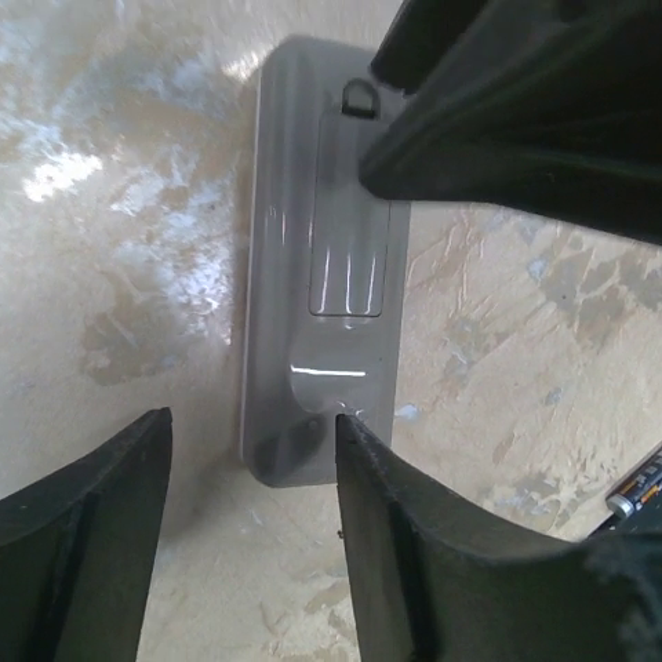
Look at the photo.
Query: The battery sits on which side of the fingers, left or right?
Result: right
